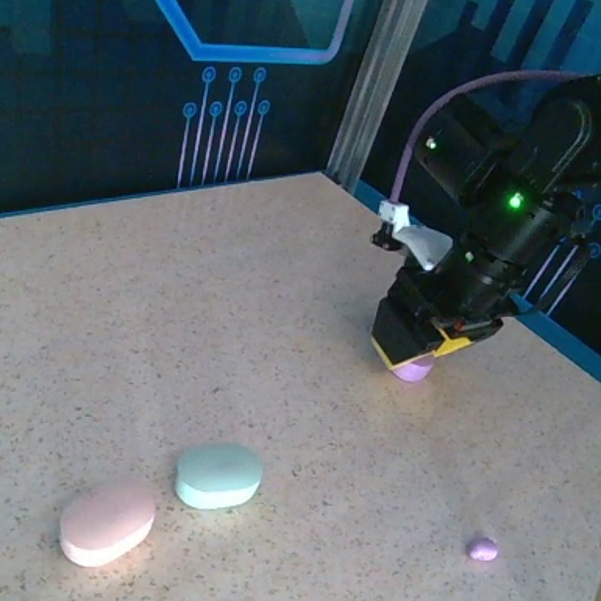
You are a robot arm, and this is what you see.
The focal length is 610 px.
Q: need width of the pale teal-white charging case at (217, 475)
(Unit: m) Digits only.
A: 0.057
